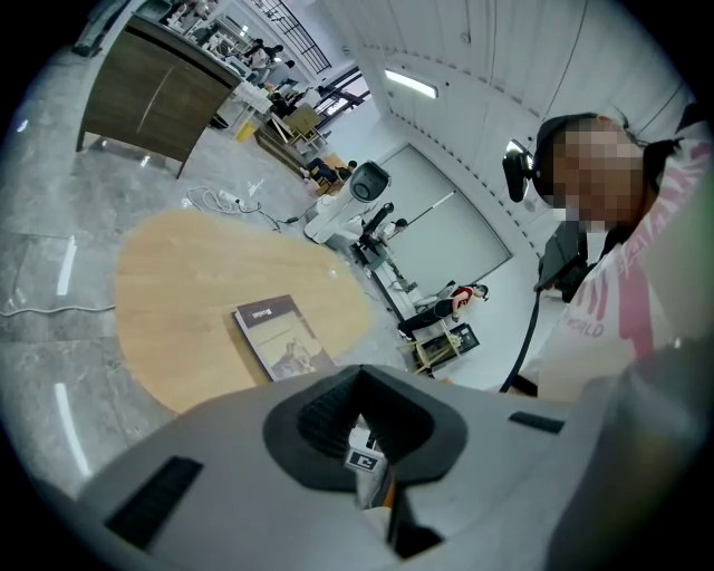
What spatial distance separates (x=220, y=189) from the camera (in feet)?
3.508

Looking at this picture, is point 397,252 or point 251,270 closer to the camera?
point 251,270

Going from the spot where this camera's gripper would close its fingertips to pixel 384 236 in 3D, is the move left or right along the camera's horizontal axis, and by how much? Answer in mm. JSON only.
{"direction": "right", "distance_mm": 402}

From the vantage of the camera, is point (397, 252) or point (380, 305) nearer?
point (380, 305)

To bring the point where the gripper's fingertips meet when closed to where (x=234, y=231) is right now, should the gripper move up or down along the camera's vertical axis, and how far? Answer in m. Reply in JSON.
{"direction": "up", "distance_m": 0.209}

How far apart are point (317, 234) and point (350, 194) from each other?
0.632 meters

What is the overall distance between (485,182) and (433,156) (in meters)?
1.396

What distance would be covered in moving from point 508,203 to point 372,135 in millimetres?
3926

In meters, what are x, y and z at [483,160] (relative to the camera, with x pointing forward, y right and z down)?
(2.163, 2.181, -2.228)

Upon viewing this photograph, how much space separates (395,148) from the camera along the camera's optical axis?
3.576 m

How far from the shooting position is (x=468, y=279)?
301.4 cm

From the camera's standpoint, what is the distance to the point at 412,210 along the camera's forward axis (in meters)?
3.542

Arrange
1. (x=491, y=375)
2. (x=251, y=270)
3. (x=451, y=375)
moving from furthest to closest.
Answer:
(x=451, y=375), (x=491, y=375), (x=251, y=270)

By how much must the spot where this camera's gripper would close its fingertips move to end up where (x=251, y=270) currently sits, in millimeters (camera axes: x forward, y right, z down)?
(283, -298, -90)

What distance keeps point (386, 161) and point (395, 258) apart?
2731 millimetres

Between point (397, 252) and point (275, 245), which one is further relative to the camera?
point (397, 252)

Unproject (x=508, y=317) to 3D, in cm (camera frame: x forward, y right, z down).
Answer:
(252.0, 276.4, 62.6)

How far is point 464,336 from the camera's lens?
238.0 cm

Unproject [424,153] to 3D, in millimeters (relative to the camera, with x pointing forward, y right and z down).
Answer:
(3281, 1520, -3175)

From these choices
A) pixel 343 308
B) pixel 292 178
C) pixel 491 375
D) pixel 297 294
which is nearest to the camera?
pixel 297 294

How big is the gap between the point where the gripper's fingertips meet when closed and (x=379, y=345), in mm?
2005

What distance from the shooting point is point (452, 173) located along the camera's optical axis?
9.941 feet

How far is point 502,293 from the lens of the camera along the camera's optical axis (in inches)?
102.87

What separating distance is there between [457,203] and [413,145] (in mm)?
1948

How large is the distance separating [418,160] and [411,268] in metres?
2.836

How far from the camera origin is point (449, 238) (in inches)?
126.06

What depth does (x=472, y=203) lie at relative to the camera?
2.943 meters
